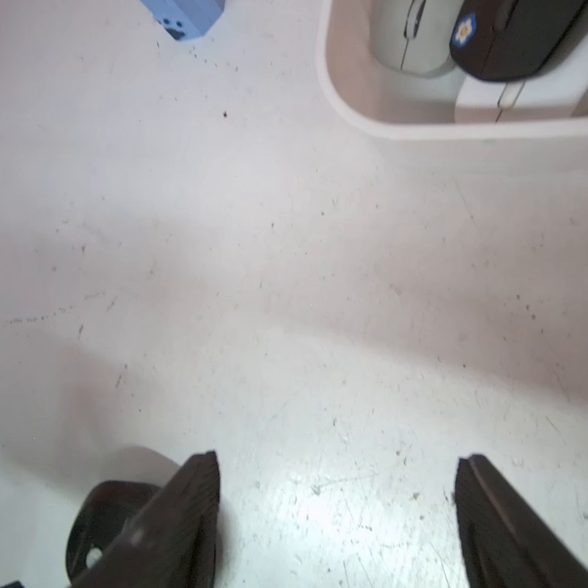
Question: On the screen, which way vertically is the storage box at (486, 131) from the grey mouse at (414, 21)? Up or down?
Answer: down

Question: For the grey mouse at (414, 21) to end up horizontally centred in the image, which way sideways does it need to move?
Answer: left

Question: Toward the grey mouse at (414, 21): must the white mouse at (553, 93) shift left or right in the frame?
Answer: left

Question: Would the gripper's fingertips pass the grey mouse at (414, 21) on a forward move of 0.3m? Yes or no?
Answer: Yes.

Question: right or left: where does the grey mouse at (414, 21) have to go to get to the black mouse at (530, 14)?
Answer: right

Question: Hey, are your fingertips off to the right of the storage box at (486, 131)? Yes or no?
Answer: No.

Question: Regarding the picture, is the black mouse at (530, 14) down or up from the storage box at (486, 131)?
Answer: up

